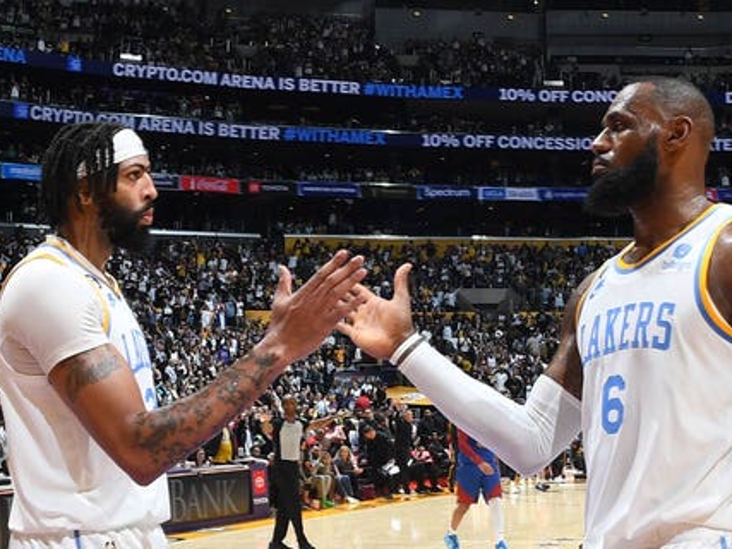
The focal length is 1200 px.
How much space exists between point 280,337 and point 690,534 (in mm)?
1177

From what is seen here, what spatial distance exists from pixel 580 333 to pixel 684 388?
48cm

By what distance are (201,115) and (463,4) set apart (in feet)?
51.0

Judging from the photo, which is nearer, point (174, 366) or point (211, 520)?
point (211, 520)

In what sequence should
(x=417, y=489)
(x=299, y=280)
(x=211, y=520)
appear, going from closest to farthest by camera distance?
(x=211, y=520)
(x=417, y=489)
(x=299, y=280)

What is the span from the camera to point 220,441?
1966 cm

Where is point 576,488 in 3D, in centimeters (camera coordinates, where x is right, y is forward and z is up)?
(438, 2484, -443)

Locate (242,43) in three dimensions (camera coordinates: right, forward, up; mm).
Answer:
(-5237, 50700, 9783)

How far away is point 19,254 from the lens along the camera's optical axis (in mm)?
34558

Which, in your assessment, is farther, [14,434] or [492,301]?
[492,301]

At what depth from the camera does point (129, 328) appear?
11.2 ft

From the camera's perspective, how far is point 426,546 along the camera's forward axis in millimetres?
14628

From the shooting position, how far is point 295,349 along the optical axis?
3.16 m

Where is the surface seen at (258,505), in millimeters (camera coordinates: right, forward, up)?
(-1680, 18588, -3586)

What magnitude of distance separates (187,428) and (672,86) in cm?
173

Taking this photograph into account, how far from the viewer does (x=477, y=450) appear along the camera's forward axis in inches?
538

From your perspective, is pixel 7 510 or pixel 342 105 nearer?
pixel 7 510

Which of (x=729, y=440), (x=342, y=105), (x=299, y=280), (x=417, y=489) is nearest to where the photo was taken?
(x=729, y=440)

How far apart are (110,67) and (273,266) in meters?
10.4

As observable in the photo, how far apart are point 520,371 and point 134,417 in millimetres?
30991

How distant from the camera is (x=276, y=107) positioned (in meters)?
50.9

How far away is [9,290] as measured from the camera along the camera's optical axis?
3.24 metres

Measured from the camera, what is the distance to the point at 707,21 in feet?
180
